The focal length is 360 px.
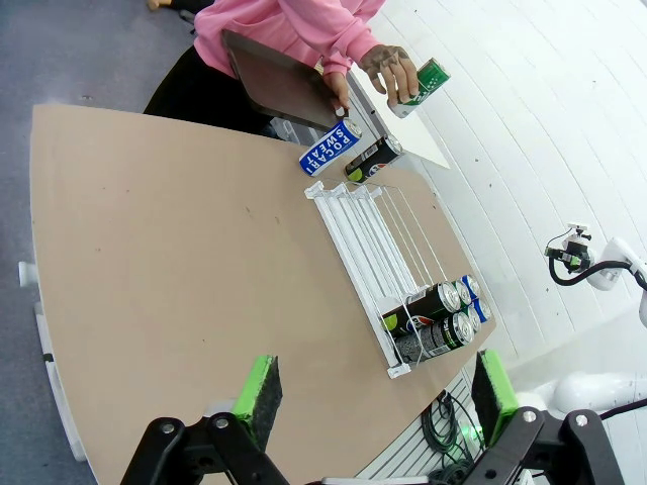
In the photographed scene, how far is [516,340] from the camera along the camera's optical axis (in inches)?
74.95

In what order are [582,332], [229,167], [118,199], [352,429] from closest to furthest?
[118,199] < [352,429] < [229,167] < [582,332]

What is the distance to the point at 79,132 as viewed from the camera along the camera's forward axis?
386 mm

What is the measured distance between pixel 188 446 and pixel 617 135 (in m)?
2.22

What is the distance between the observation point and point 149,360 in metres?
0.34

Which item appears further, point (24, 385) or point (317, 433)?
point (24, 385)

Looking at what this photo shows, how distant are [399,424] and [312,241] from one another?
0.35m

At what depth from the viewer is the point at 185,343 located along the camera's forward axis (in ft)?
1.26

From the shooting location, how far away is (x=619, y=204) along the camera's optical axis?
1.50 m

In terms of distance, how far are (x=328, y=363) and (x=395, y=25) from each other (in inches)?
99.16

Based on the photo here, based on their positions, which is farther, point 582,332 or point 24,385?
point 582,332

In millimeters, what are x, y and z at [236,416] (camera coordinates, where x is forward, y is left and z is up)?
(105, 29, -50)

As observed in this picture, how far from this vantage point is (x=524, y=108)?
1.77m

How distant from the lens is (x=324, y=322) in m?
0.56

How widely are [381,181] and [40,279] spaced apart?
2.756 ft

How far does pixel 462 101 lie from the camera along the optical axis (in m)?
2.00

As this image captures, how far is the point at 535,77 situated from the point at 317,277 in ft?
6.44

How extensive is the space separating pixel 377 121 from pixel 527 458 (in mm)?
1349

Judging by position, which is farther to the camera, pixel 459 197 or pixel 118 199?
pixel 459 197

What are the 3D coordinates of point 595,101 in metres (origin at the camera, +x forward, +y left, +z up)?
(1.496, -1.479, 0.870)

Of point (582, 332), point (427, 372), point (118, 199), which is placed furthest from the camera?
point (582, 332)

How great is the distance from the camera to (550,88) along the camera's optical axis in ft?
5.42

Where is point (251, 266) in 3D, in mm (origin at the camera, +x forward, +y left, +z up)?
(509, 109, -10)
